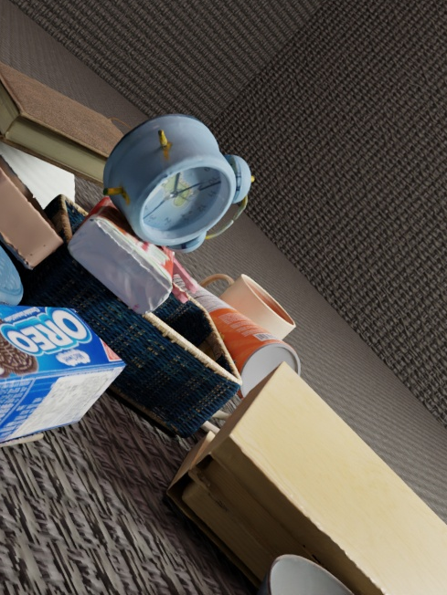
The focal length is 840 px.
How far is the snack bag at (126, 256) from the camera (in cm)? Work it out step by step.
Opposite edges: (84, 220), (166, 299)
Physical span ≈ 8.5 cm
Apparent span = √((166 - 84)² + (299 - 220)²) = 114 px
Distance from the camera = focal length · physical span / apparent span = 840 · 8.5 / 114 = 62.6 cm
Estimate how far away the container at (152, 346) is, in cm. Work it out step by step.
Opposite edges: (47, 216), (239, 377)
Physical span ≈ 20.9 cm
Apparent span = √((239 - 47)² + (377 - 216)²) = 251 px
Distance from the camera = focal length · physical span / apparent span = 840 · 20.9 / 251 = 69.9 cm
